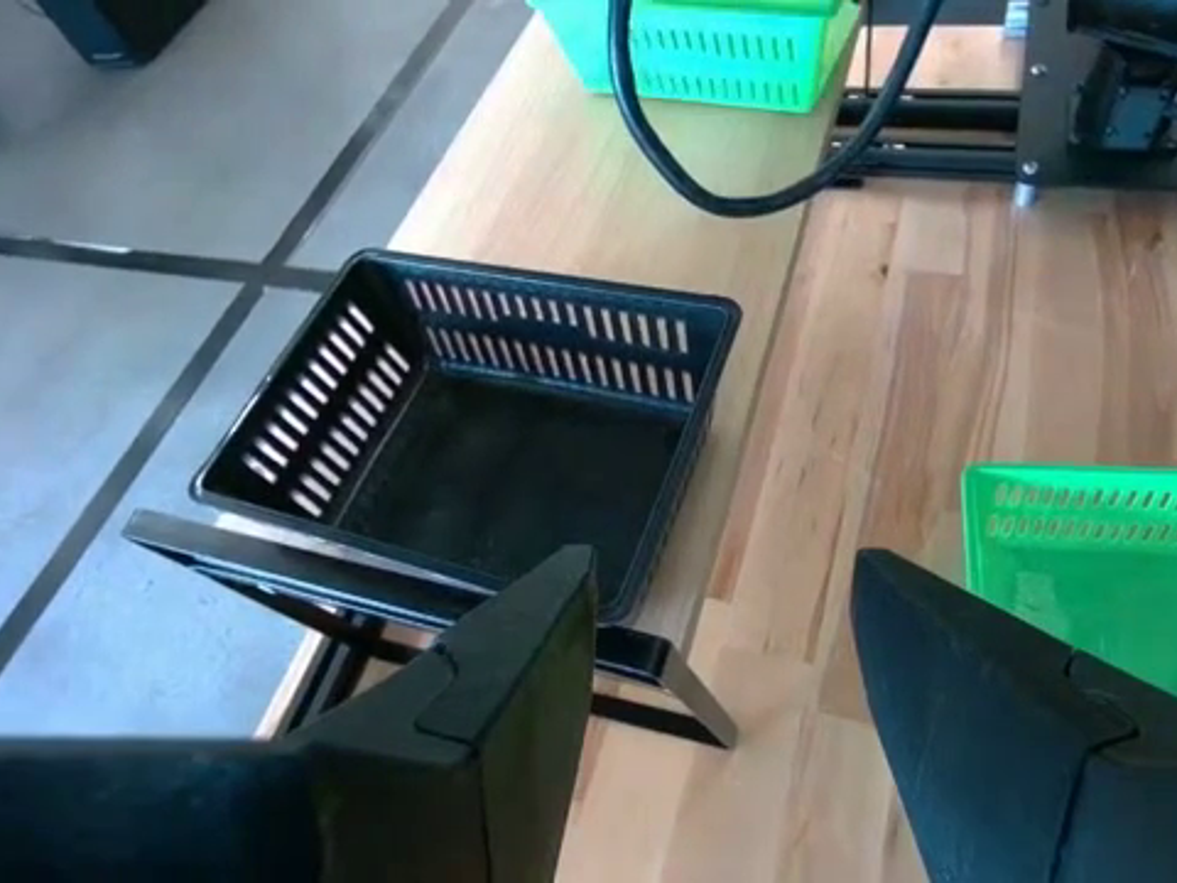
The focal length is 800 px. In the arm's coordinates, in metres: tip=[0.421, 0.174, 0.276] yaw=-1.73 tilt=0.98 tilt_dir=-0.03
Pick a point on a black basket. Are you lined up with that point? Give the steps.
Black basket: at (479, 442)
Where the gripper would land if lowered straight down: (822, 873)
Offset right in the image ≈ -0.110 m
Offset up in the image ≈ 0.131 m
Image right, in the arm's axes = (cos(yaw), sin(yaw)) = (cos(-1.73), sin(-1.73)) = (-0.159, -0.987)
Image up, in the arm's axes = (-sin(yaw), cos(yaw)) = (0.987, -0.159)
Move = offset right × image right + offset up × image up = -0.110 × (-0.159, -0.987) + 0.131 × (0.987, -0.159) = (0.147, 0.088) m
New position = tip + move = (0.421, 0.174) + (0.147, 0.088) = (0.568, 0.262) m
Distance to move = √(0.147² + 0.088²) = 0.171 m
Lined up (within 0.02 m)? 0.171 ≥ 0.02, so no
